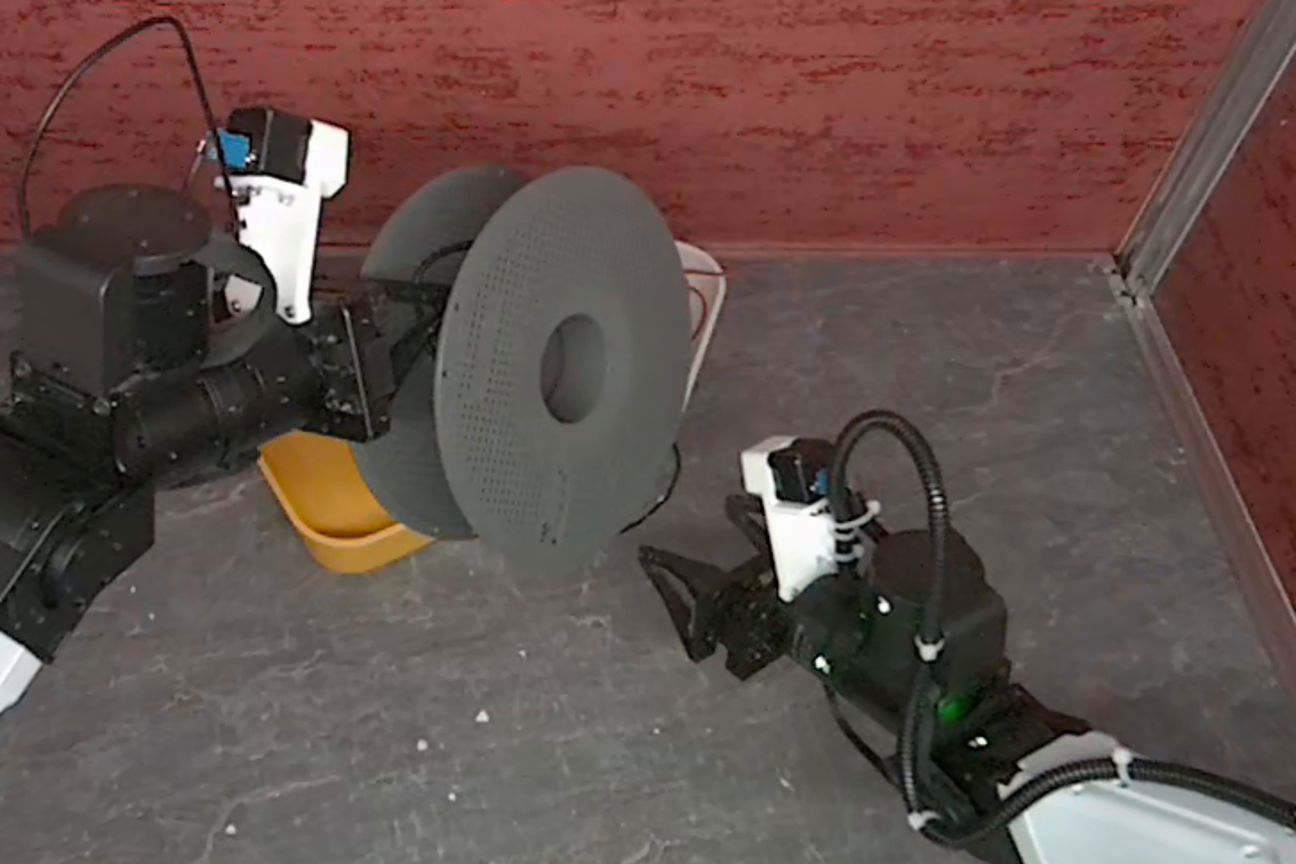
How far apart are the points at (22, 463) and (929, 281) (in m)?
0.97
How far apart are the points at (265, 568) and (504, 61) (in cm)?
46.6
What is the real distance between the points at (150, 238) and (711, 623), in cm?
44.3
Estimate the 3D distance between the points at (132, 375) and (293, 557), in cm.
56.0
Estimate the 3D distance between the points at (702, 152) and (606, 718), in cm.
51.9
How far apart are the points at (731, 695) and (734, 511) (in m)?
0.17
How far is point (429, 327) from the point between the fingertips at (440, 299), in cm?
2.2
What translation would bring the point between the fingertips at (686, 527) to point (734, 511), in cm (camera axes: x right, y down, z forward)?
3.5, -0.9, 1.4
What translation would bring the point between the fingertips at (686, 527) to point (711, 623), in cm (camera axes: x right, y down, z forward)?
0.1, 4.8, -8.6
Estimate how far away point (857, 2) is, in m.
1.05
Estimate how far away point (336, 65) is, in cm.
109.5
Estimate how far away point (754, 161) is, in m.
1.19
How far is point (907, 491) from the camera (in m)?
1.07
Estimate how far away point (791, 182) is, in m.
1.20
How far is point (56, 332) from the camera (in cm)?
46.8
